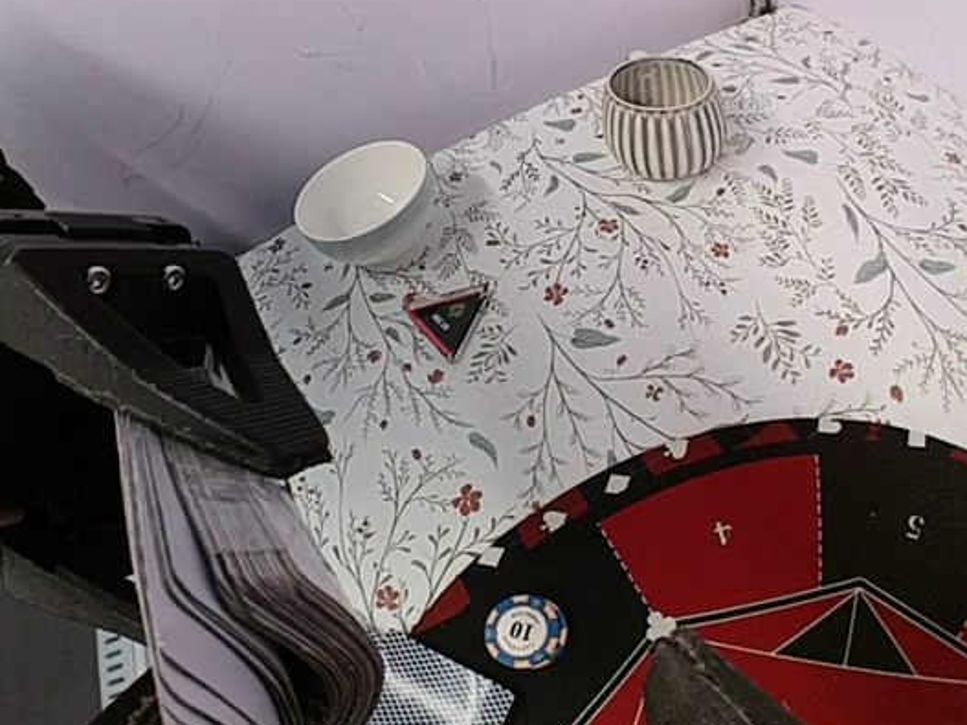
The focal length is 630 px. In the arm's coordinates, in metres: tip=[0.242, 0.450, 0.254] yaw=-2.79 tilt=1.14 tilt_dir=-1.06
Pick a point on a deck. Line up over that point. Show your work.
Deck: at (241, 630)
Going straight down, the gripper lands at: (436, 670)
Offset right in the picture: about -0.013 m
Offset up in the picture: about -0.001 m
Picture right, in the arm's axes = (cos(yaw), sin(yaw)) = (cos(-2.79), sin(-2.79)) = (-0.939, -0.344)
Picture up, in the arm's axes = (-sin(yaw), cos(yaw)) = (0.344, -0.939)
Move = offset right * picture right + offset up * picture up = -0.013 * (-0.939, -0.344) + (-0.001) * (0.344, -0.939) = (0.012, 0.005) m
Goal = tip + move = (0.242, 0.450) + (0.012, 0.005) = (0.254, 0.455) m
Length of the move = sqrt(0.012^2 + 0.005^2) = 0.013 m
Lined up before moving (within 0.02 m)? 0.013 < 0.02, so yes
